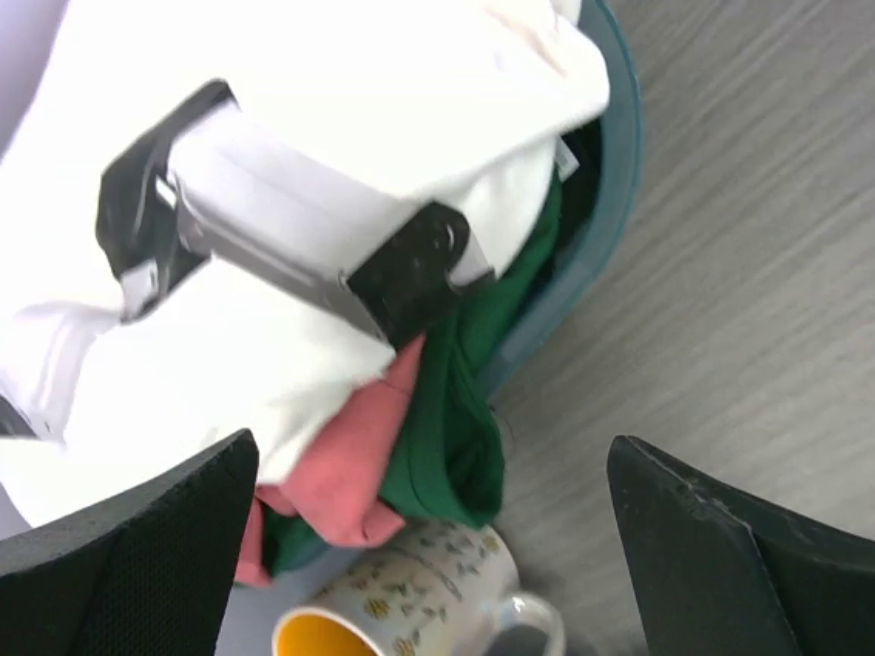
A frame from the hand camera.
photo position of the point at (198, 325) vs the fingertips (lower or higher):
higher
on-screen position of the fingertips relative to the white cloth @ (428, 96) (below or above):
below
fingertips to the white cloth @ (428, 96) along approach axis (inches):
3.6
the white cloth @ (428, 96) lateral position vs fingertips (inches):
0.1 left
